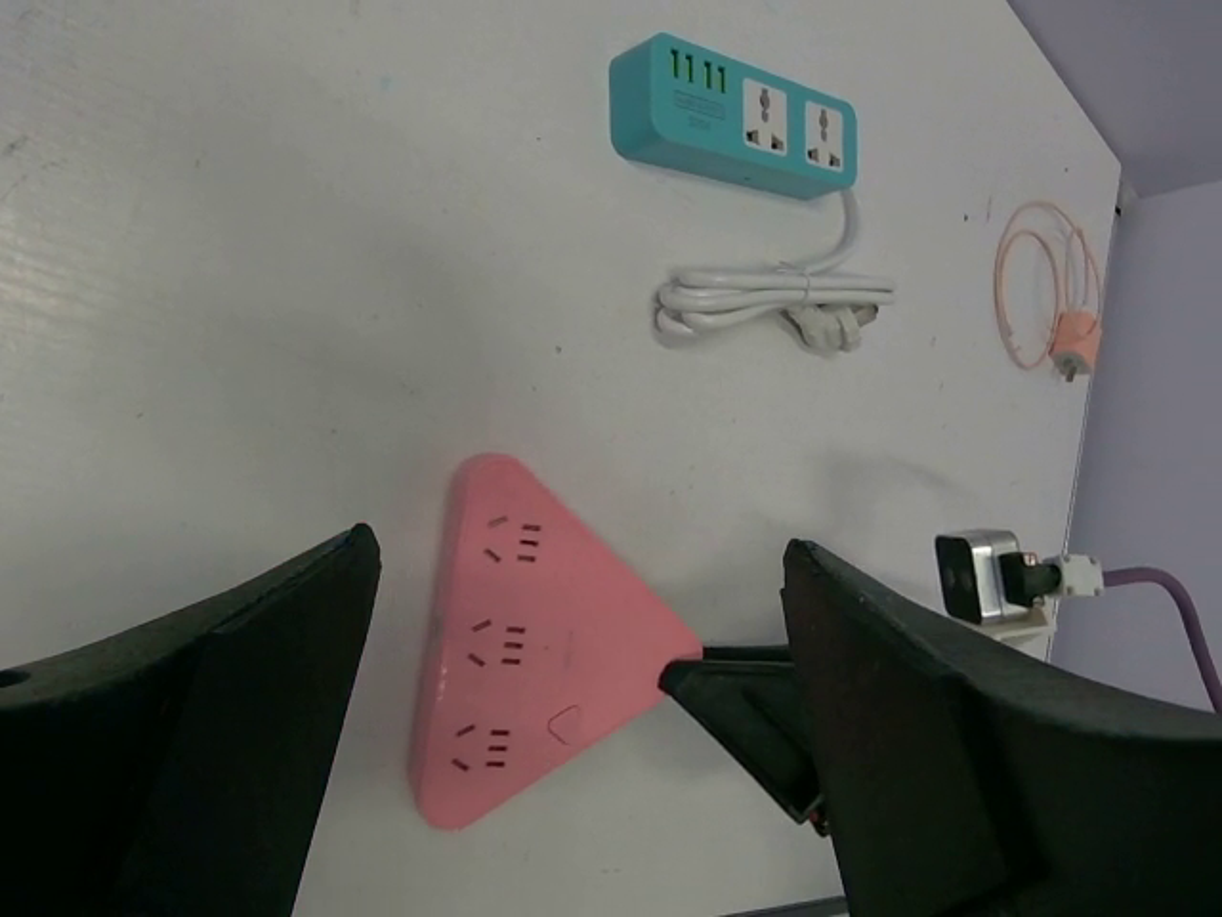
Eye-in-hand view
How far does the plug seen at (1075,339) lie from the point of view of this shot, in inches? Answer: The plug seen at (1075,339) has a depth from the camera of 25.8in.
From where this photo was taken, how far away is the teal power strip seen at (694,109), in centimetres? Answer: The depth of the teal power strip seen at (694,109) is 35.3cm.
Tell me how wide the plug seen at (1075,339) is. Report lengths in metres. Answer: The plug seen at (1075,339) measures 0.040m across.
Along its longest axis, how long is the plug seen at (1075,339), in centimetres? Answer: Based on the photo, the length of the plug seen at (1075,339) is estimated at 6.3cm.
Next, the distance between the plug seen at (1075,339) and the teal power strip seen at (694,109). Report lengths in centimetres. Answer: The vector from the plug seen at (1075,339) to the teal power strip seen at (694,109) has a length of 48.5cm.
